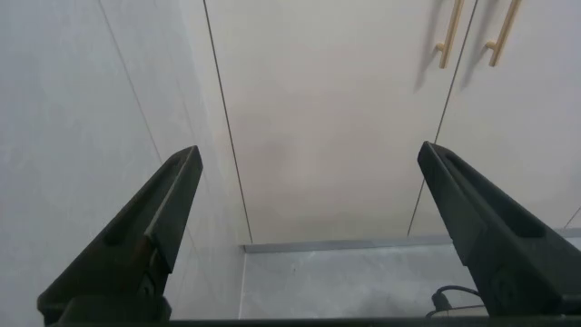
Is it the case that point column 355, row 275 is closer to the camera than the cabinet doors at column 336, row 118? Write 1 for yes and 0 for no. 0
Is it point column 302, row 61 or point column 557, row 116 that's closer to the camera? Point column 302, row 61.
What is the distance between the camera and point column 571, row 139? Around 0.608 m.
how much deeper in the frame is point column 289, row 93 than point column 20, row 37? Around 0.349 m.
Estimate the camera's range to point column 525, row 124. Around 0.579 m.
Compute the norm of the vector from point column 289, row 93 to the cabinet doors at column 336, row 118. Around 0.101 m.
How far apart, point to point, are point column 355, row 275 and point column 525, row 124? Around 0.527 m.
